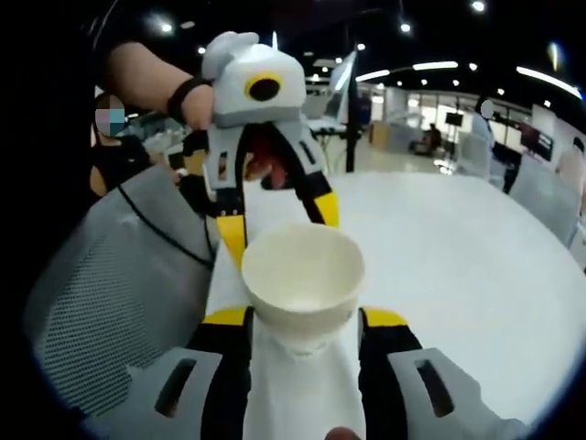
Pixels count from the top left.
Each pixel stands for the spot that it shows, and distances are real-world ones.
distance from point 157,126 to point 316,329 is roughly 7139 mm
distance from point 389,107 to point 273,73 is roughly 6286 mm
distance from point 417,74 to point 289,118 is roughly 6435 mm
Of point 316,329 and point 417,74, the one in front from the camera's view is point 316,329.
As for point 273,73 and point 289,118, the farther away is point 289,118.
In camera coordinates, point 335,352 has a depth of 159 mm.
